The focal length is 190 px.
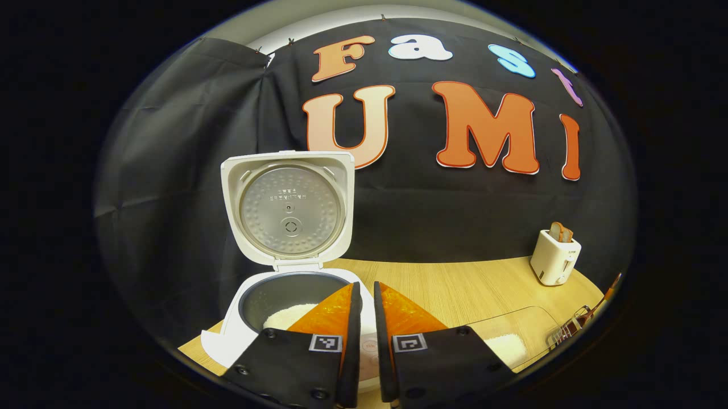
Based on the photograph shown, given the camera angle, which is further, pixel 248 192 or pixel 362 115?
pixel 362 115

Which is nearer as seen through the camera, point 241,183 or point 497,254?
point 241,183

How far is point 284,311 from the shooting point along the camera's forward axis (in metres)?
0.283

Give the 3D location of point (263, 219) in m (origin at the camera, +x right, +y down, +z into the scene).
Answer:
(-0.189, 0.029, 0.306)

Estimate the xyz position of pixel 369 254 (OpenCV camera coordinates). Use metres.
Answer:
(0.024, 0.205, 0.660)

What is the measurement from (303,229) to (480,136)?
0.522 metres

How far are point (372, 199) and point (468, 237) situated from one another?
367 mm

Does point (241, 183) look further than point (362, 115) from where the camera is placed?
No

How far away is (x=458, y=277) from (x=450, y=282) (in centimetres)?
4.5

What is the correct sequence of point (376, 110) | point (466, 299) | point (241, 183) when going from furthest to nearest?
point (376, 110)
point (466, 299)
point (241, 183)

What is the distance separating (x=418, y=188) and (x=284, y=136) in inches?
23.59

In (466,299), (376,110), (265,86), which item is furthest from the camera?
(265,86)

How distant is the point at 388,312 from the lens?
0.288ft

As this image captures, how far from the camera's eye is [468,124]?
39.4 centimetres

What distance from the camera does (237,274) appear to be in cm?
56.1

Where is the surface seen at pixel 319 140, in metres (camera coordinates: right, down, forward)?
(-0.151, -0.258, 0.571)

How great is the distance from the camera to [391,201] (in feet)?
1.821

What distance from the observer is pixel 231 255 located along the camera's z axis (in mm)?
559

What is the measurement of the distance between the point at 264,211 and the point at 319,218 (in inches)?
4.30

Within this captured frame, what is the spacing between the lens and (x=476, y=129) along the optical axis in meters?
0.391

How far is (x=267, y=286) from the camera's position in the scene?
0.926 ft

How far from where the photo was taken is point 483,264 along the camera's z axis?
0.557 metres

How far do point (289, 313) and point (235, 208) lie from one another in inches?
10.00
